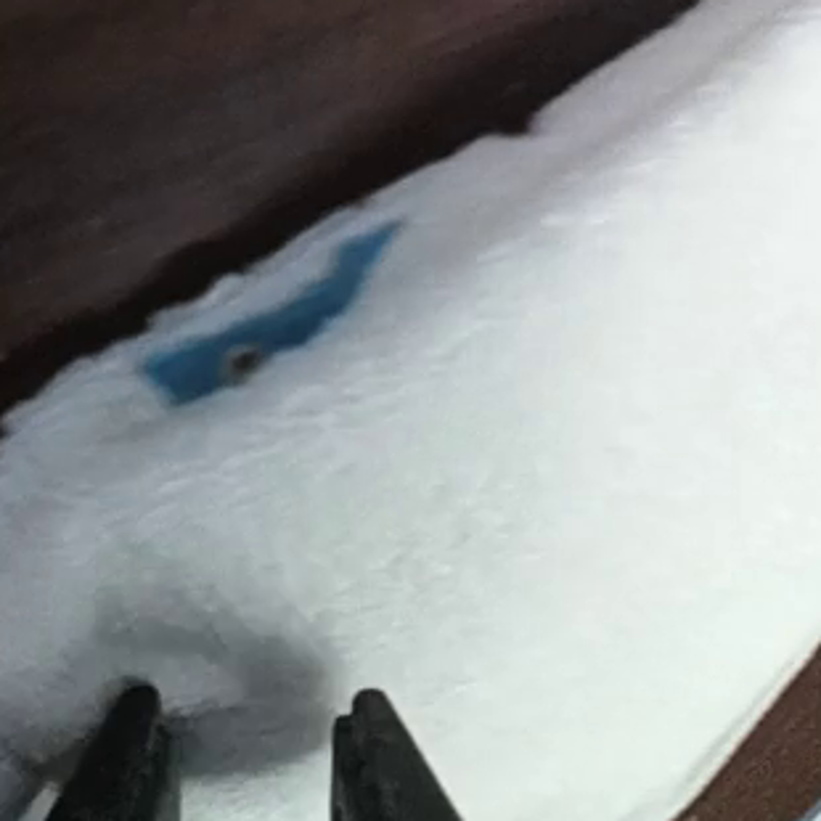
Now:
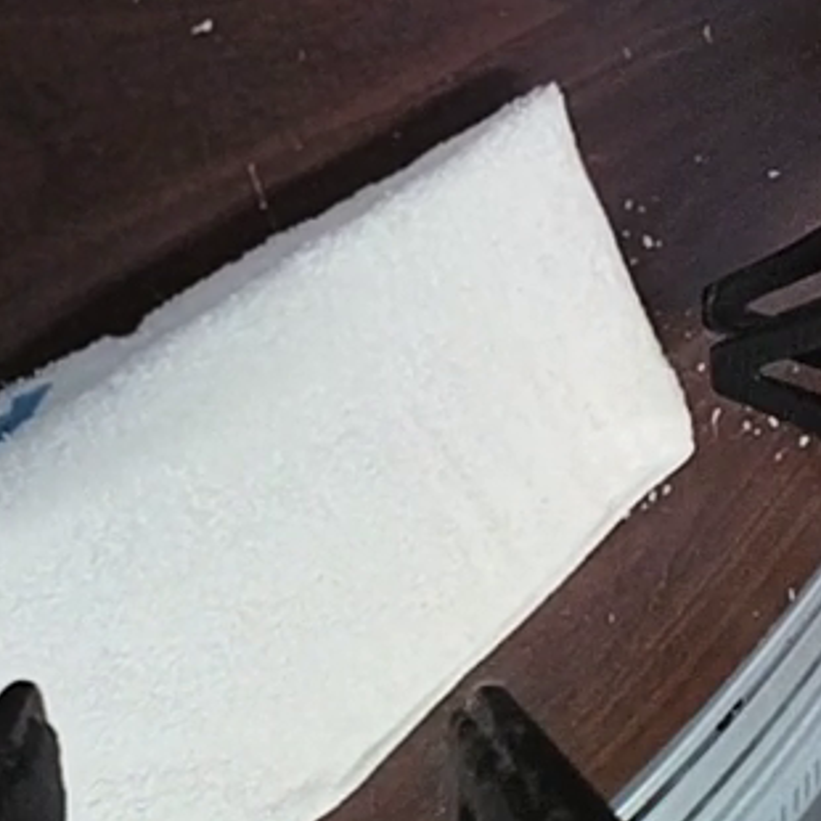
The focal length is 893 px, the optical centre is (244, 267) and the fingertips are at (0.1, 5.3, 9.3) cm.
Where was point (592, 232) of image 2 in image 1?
out of view
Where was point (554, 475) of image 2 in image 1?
out of view
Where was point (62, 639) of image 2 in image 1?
[390, 674]
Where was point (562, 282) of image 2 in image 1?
out of view
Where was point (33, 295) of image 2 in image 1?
[307, 62]
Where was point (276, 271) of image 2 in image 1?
[756, 52]
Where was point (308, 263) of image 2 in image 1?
[797, 44]
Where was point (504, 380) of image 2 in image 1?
out of view
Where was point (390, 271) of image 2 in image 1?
out of view
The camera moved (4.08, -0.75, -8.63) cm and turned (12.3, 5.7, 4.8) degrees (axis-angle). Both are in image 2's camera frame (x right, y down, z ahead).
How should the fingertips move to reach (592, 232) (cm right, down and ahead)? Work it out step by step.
In image 1: out of view, so can't triangulate
Estimated depth ≈ 24.7 cm
Right of the camera ≈ 10.1 cm
Down from the camera ≈ -1.0 cm
Offset = (right, down, depth) − fingertips = (10.1, -1.0, 24.7) − (0.1, 5.3, 9.3) = (10.0, -6.3, 15.4) cm
Would closing now pinch that exact spot? no
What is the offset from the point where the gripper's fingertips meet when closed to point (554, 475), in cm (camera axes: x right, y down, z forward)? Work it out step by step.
In image 1: out of view, so can't triangulate
Estimated depth ≈ 24.3 cm
Right of the camera ≈ 9.0 cm
Down from the camera ≈ 6.0 cm
Offset = (right, down, depth) − fingertips = (9.0, 6.0, 24.3) − (0.1, 5.3, 9.3) = (8.9, 0.7, 15.0) cm
Would closing now pinch that exact spot? no
